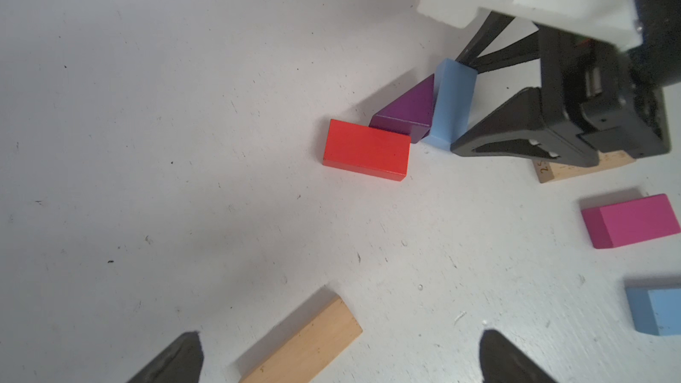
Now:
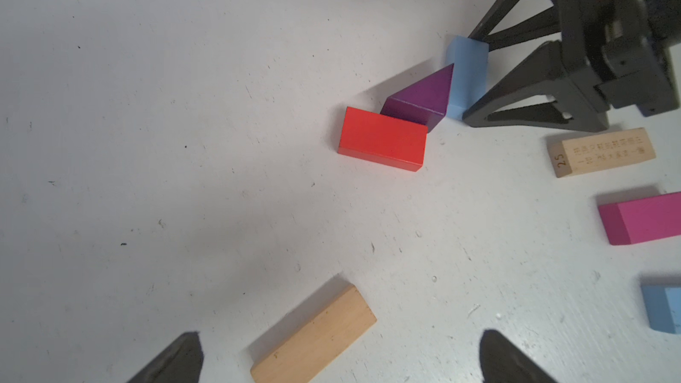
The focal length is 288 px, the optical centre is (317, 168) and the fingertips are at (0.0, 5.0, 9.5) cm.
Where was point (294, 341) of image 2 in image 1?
[280, 354]
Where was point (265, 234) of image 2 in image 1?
[252, 247]
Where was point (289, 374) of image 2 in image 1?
out of view
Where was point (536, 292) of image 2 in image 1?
[521, 297]
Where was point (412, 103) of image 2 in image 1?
[397, 118]
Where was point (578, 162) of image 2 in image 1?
[560, 168]
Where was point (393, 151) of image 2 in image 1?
[377, 162]
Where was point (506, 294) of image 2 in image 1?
[492, 301]
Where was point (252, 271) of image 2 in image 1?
[239, 284]
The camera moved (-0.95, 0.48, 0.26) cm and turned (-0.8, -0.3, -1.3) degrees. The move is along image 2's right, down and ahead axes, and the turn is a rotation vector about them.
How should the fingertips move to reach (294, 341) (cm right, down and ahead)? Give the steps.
Match in image 1: (280, 354)
Lens distortion: small
With the camera's turn undone = (280, 354) rotated by (0.8, 0.3, 1.3) degrees = (278, 347)
Parallax in x = 278 − 294 = -16 px
Pixels from centre = 278 − 317 = -39 px
Depth = (focal length × move right − pixels from centre × move ahead) ÷ parallax = (288 × (-0.95) − (-39) × 0.26) ÷ (-16) = (-273.6 − (-10.14)) ÷ (-16) = -263.46 ÷ (-16) = 16.5 cm
Right of the camera ≈ -1.3 cm
Down from the camera ≈ 9.3 cm
From the fingertips = (right, down, depth) − fingertips = (-1.3, 9.3, 16.5) − (0.0, 5.0, 9.5) = (-1.3, 4.3, 7.0) cm
Is that point where the fingertips would close? no
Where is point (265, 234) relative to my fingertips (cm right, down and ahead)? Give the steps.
Match in image 1: (252, 247)
Lens distortion: small
With the camera's turn undone = (252, 247) rotated by (0.8, 0.3, 1.3) degrees = (252, 241)
Parallax in x = 252 − 265 = -13 px
Pixels from centre = 252 − 317 = -65 px
Depth = (focal length × move right − pixels from centre × move ahead) ÷ parallax = (288 × (-0.95) − (-65) × 0.26) ÷ (-13) = (-273.6 − (-16.9)) ÷ (-13) = -256.7 ÷ (-13) = 19.7 cm
Right of the camera ≈ -3.6 cm
Down from the camera ≈ 4.3 cm
From the fingertips = (right, down, depth) − fingertips = (-3.6, 4.3, 19.7) − (0.0, 5.0, 9.5) = (-3.6, -0.7, 10.2) cm
Is that point where the fingertips would close? no
